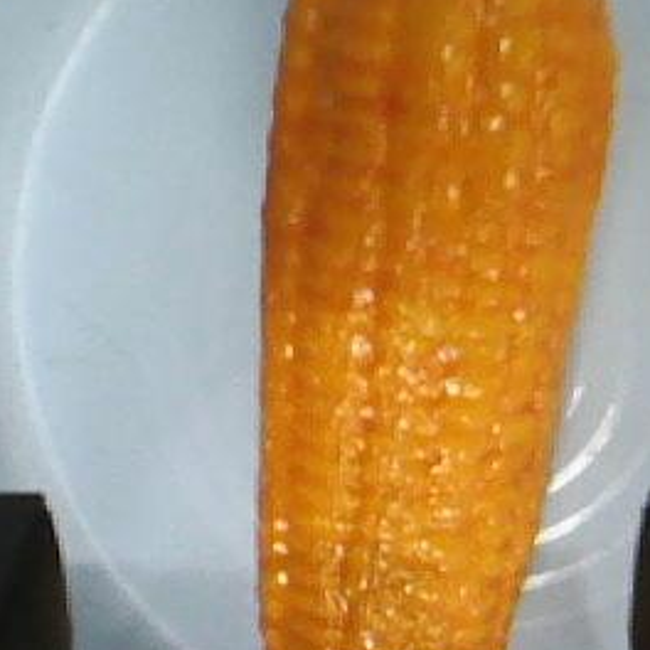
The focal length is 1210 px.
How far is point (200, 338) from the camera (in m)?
0.212
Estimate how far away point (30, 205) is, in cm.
21.5
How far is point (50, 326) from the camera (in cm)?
21.9
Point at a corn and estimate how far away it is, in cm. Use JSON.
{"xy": [451, 60], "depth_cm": 14.6}
